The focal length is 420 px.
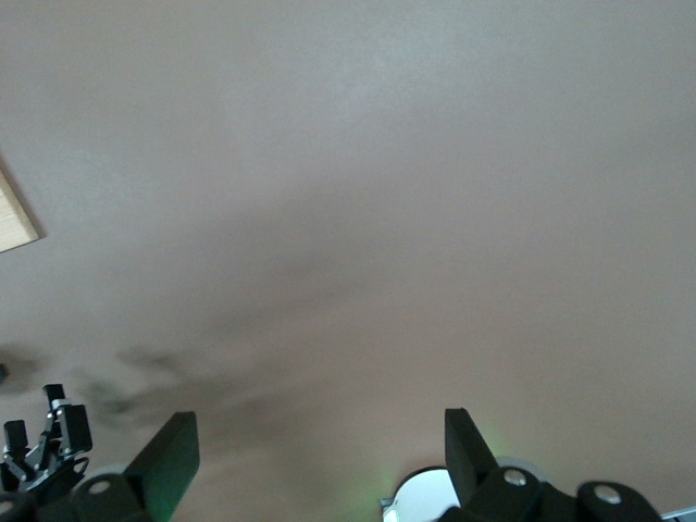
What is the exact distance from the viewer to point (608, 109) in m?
0.529

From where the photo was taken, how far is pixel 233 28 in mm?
490

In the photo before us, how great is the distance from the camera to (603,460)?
701 mm

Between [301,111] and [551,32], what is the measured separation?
1.037ft

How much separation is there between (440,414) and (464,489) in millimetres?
578

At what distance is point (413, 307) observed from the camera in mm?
606

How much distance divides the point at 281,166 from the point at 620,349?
22.46 inches

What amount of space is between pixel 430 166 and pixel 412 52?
0.454 feet

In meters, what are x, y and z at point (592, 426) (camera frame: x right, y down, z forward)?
(0.394, 0.268, 0.679)

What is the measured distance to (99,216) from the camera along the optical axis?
0.554 meters

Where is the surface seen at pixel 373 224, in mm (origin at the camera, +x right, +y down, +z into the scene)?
(31, -51, 567)

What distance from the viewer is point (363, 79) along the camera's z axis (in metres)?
0.512

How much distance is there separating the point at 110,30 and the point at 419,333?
551mm

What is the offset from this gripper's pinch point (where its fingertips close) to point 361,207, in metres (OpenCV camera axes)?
(0.025, -0.133, 0.396)

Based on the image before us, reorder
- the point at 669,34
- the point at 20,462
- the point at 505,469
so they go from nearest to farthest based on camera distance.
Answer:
the point at 505,469, the point at 20,462, the point at 669,34

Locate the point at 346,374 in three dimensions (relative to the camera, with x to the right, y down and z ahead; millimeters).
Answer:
(-6, 169, 636)

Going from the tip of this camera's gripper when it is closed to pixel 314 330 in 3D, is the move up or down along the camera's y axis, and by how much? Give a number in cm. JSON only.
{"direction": "down", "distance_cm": 3.8}

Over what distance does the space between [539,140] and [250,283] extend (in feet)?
1.407

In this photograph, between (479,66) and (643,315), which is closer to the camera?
(479,66)

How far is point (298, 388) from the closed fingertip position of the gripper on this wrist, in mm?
500

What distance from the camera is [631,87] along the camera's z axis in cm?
52.2

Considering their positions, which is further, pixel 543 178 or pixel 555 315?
pixel 555 315

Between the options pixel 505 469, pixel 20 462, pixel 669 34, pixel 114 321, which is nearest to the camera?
pixel 505 469

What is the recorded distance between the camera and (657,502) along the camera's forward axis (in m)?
0.732

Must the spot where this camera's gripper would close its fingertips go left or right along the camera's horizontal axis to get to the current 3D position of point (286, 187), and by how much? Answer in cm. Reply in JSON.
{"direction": "left", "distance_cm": 7.3}

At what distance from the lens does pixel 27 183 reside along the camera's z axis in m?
0.538

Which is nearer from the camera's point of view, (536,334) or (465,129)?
(465,129)
